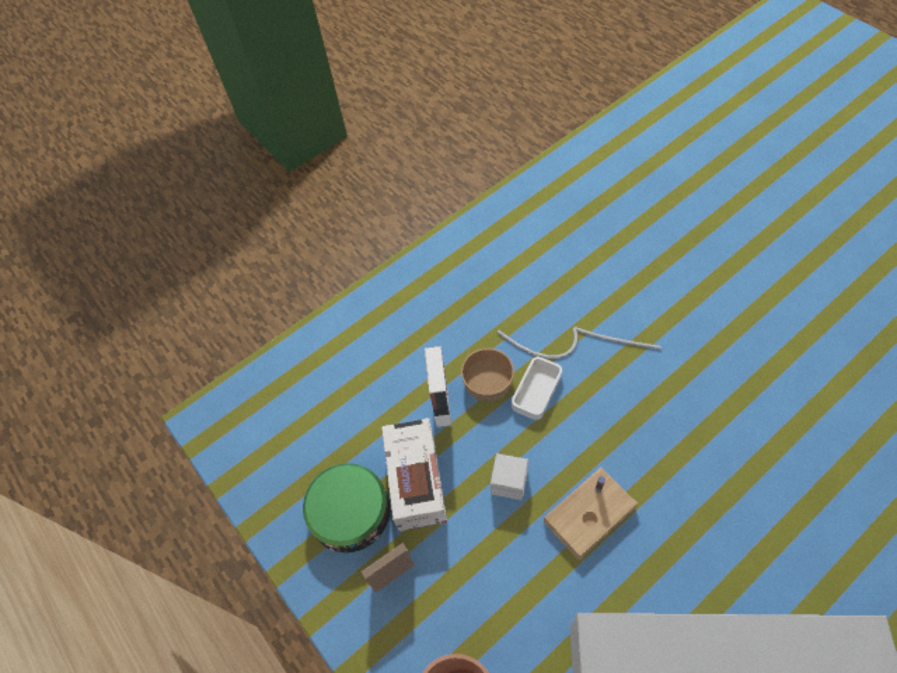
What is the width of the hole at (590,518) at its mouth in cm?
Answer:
1.5 centimeters
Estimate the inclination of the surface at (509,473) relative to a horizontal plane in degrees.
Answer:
0 degrees
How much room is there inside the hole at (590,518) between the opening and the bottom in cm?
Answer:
0.7 centimeters
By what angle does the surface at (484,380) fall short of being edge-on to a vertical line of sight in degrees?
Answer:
90 degrees
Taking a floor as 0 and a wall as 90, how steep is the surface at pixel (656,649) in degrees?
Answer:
0 degrees
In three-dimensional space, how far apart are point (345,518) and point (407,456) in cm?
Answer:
8.5 centimeters
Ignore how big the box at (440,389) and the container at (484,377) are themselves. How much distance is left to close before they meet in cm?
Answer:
1.8 centimeters
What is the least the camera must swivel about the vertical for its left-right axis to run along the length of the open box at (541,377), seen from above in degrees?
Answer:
63 degrees
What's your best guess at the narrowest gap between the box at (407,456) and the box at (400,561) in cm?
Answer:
2.9 centimeters
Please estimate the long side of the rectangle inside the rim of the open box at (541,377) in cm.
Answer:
6.2 centimeters
